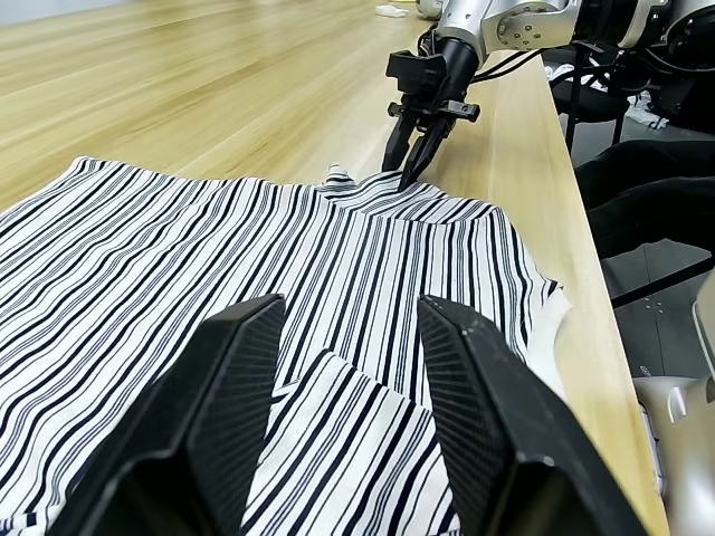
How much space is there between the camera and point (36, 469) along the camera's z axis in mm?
150

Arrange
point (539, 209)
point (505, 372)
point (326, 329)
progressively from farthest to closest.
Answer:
point (539, 209) > point (326, 329) > point (505, 372)

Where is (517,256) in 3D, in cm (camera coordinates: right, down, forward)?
(12.9, -2.5, 27.7)

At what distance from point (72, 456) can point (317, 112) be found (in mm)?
458

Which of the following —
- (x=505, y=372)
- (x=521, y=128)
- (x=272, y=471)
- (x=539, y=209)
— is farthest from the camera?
(x=521, y=128)

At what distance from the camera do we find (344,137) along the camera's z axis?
0.424 m

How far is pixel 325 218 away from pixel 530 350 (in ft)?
0.629

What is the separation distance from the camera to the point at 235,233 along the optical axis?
0.276 metres

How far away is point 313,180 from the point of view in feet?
1.131

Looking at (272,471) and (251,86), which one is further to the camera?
(251,86)

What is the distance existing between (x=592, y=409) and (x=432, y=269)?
0.133 m

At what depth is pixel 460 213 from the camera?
31.6 cm

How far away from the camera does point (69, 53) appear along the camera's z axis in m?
0.552

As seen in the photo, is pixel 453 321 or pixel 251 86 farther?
pixel 251 86

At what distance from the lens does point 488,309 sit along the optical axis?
0.776 ft

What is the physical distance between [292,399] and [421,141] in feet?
0.906

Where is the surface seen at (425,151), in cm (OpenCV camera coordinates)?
(6.5, -13.6, 33.8)

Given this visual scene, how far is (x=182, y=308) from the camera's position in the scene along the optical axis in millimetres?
219

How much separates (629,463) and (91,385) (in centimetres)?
29.1

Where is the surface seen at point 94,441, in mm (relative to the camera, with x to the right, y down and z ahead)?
(-128, 74, 162)

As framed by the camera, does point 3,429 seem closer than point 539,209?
Yes

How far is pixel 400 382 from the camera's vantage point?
0.644ft

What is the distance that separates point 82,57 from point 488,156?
659 millimetres
